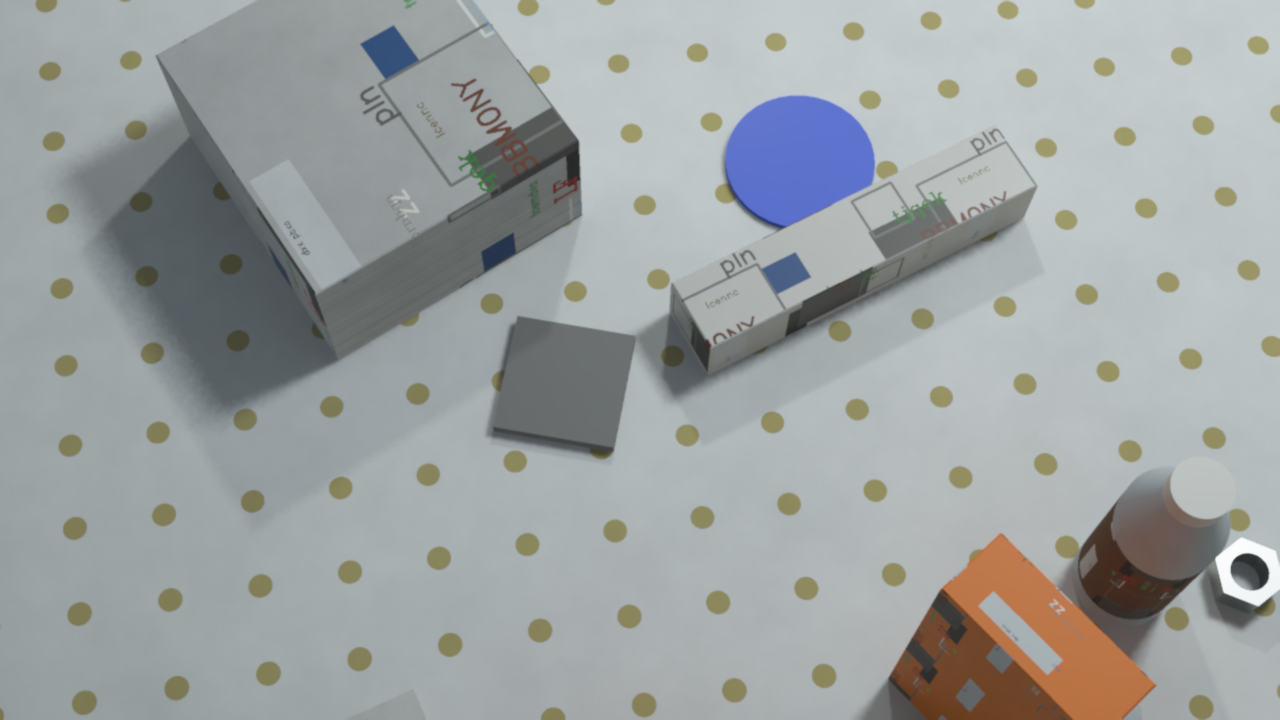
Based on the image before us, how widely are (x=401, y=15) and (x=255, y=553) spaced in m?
0.30

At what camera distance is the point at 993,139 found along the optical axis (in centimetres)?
105.9

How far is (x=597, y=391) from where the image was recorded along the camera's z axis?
1.03 m

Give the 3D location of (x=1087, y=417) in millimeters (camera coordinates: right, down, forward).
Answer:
(246, 32, 1040)

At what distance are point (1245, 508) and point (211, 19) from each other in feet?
2.15

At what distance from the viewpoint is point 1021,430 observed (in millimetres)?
1037

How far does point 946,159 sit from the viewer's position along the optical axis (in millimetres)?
1054

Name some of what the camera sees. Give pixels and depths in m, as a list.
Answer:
- box (850, 249): 1.032 m

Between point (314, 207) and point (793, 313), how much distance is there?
0.26 m

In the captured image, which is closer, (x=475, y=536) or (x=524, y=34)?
(x=475, y=536)

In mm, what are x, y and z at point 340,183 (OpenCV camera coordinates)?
(-156, -92, 989)

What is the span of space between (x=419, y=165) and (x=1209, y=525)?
43.5cm

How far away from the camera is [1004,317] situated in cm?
106.2

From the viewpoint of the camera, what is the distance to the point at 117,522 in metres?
1.01

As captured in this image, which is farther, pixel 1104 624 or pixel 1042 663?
pixel 1104 624

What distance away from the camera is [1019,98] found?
43.91 inches

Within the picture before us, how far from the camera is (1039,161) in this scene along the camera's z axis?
1.10 metres

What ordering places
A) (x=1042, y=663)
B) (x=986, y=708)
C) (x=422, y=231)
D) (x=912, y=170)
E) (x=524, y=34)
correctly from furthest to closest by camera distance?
1. (x=524, y=34)
2. (x=912, y=170)
3. (x=422, y=231)
4. (x=986, y=708)
5. (x=1042, y=663)
